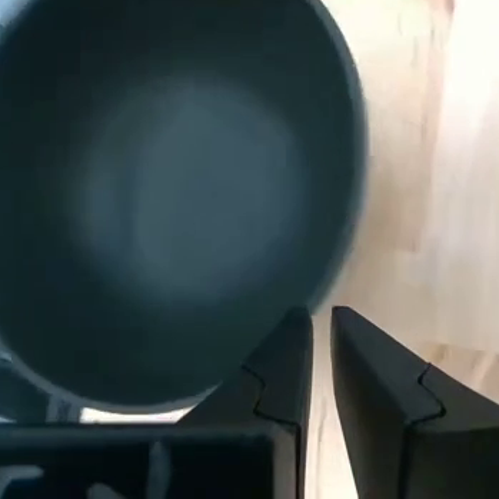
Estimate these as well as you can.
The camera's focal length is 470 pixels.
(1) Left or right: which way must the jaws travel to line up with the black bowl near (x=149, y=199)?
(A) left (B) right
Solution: (A)
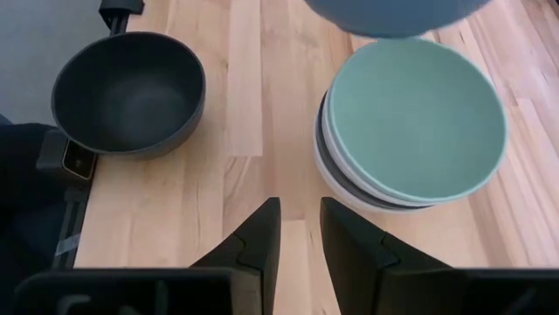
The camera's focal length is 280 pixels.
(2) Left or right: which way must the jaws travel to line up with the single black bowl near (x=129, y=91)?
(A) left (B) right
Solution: (A)
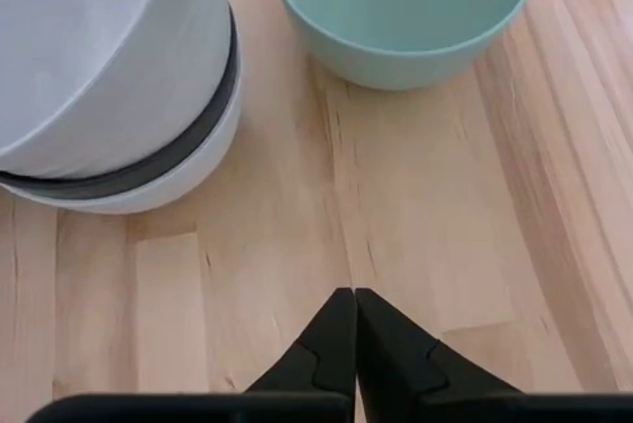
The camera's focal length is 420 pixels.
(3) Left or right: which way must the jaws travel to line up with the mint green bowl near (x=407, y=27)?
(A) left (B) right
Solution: (B)
